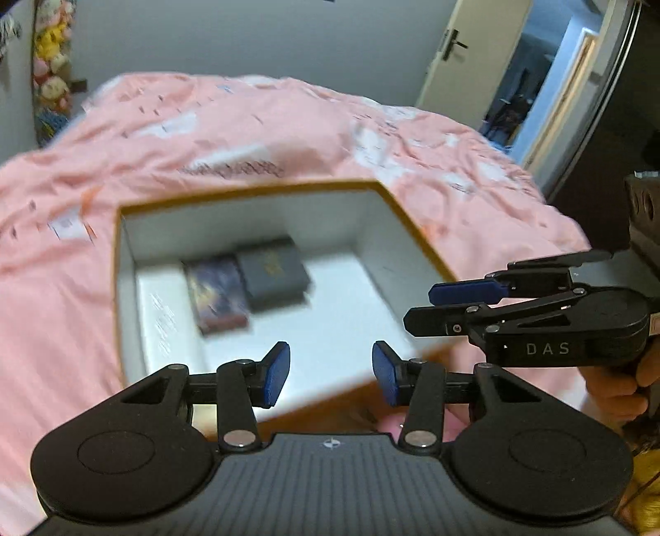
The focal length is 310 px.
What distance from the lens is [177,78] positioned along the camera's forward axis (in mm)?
713

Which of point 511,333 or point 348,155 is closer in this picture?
point 511,333

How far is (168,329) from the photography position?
0.852 ft

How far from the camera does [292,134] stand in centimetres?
48.0

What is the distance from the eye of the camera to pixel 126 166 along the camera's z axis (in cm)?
36.2

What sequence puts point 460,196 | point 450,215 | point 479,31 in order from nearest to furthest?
1. point 450,215
2. point 460,196
3. point 479,31

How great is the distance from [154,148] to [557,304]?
1.764 ft

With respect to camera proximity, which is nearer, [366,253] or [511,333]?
[511,333]

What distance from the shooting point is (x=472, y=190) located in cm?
57.8

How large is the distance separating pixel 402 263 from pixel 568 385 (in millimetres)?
242

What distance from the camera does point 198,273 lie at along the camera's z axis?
1.042ft

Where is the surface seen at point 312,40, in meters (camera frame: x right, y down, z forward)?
(-0.118, -1.461, 1.500)

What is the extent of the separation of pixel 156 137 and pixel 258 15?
60.50 inches

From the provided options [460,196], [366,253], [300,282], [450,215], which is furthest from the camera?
[460,196]

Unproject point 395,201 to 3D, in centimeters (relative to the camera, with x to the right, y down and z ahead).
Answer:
(7.6, -8.7, 34.7)

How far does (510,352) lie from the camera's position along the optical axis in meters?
0.109

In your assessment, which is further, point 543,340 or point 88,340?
point 88,340

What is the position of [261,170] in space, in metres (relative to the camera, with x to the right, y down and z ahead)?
(-0.112, -0.170, 0.467)

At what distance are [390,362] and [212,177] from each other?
1.301ft

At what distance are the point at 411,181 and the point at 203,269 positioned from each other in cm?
44.3

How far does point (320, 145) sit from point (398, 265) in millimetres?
268

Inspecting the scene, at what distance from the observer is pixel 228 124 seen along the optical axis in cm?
48.4

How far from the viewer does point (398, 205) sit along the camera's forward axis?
344 millimetres
